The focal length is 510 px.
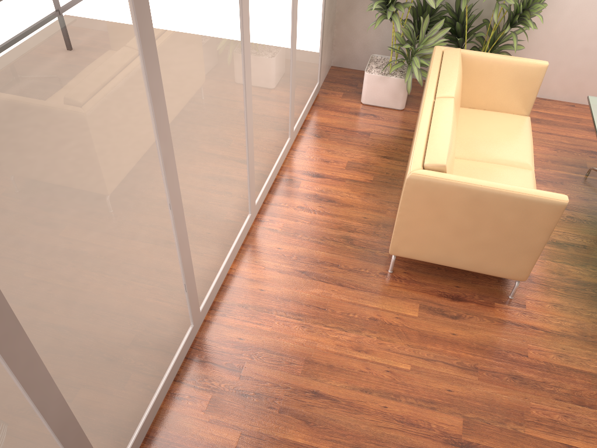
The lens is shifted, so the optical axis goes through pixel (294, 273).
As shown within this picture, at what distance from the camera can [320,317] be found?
3161mm

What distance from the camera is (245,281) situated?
334 centimetres

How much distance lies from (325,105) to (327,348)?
2.79 metres

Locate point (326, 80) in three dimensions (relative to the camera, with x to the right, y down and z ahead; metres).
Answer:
(0.33, -1.97, 5.26)

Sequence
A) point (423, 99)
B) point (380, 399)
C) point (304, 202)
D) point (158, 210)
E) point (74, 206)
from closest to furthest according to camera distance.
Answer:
1. point (74, 206)
2. point (158, 210)
3. point (380, 399)
4. point (423, 99)
5. point (304, 202)

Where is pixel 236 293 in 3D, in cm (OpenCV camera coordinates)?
(-37, 12, 327)

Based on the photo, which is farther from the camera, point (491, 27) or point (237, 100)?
point (491, 27)

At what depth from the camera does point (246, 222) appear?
11.6 ft

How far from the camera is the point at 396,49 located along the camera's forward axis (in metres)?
4.53

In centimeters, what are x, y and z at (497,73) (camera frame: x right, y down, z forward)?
(156, -155, 398)

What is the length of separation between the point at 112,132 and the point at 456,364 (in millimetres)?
2204

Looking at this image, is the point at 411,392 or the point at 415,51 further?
the point at 415,51

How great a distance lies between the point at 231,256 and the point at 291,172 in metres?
1.14

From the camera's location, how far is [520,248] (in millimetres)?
3002

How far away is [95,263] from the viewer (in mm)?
1806

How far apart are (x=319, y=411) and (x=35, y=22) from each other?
2124 millimetres

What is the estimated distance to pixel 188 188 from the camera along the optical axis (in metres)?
2.46

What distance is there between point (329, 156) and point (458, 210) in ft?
5.48

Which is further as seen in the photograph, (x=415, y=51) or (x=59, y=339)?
(x=415, y=51)

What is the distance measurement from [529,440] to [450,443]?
0.41 meters

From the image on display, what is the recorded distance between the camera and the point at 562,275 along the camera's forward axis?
3469mm

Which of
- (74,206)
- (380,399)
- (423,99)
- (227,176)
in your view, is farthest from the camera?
(423,99)

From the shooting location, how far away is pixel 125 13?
1655 mm
